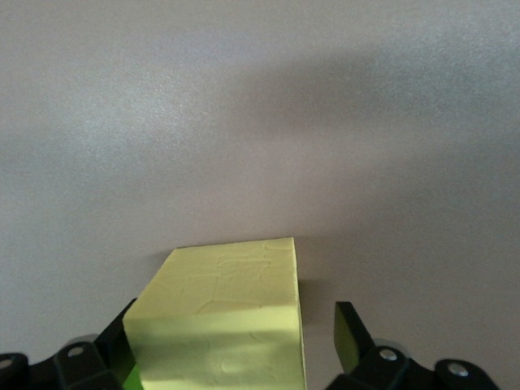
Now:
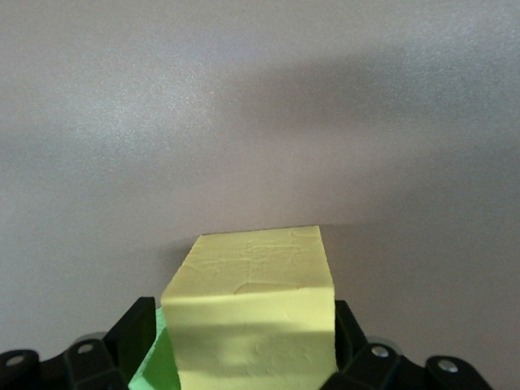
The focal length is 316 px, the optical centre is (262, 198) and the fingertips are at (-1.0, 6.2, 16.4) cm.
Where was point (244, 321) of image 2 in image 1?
[207, 340]
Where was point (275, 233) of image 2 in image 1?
[248, 246]
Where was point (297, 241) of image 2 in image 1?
[269, 255]
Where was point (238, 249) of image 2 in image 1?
[209, 263]
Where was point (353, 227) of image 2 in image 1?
[329, 238]
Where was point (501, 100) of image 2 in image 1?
[498, 98]
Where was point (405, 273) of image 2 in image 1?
[383, 283]
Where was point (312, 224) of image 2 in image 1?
[287, 236]
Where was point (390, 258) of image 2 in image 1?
[368, 269]
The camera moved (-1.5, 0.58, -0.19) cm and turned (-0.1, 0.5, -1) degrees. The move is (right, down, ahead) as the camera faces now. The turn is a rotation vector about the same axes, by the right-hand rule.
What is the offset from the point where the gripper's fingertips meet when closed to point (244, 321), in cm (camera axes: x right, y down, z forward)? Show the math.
In image 1: (207, 340)
Lens distortion: small
With the camera's turn undone = (207, 340) rotated by (0.1, -0.5, 1) degrees = (202, 339)
Shift in x = 202 - 244 = -42 px
Pixels from centre = 202 - 262 = -60 px
Depth = (focal length * move right - pixels from centre * move ahead) / shift = (316 * (-1.5) - (-60) * (-0.19)) / (-42) = (-474 - 11.4) / (-42) = -485.4 / (-42) = 11.6 cm
Right of the camera = (x - centre x) * depth / focal length = (244 - 262) * 11.6 / 316 = -0.7 cm
Down from the camera = (y - centre y) * depth / focal length = (321 - 198) * 11.6 / 316 = 4.5 cm
From the fingertips = (right, down, depth) - fingertips = (-0.7, 4.5, 11.6) - (-1.0, 6.2, 16.4) = (0.3, -1.7, -4.8) cm
Would the fingertips close on that exact spot? no
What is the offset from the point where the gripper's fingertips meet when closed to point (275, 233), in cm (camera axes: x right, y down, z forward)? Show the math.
In image 1: (248, 246)
Lens distortion: small
With the camera's turn undone = (248, 246) rotated by (0.1, -0.5, 1) degrees = (244, 245)
Shift in x = 244 - 275 = -31 px
Pixels from centre = 244 - 262 = -18 px
Depth = (focal length * move right - pixels from centre * move ahead) / shift = (316 * (-1.5) - (-18) * (-0.19)) / (-31) = (-474 - 3.42) / (-31) = -477.42 / (-31) = 15.4 cm
Right of the camera = (x - centre x) * depth / focal length = (275 - 262) * 15.4 / 316 = 0.6 cm
Down from the camera = (y - centre y) * depth / focal length = (233 - 198) * 15.4 / 316 = 1.7 cm
From the fingertips = (right, down, depth) - fingertips = (0.6, 1.7, 15.4) - (-1.0, 6.2, 16.4) = (1.6, -4.5, -1.0) cm
Would the fingertips close on that exact spot? no
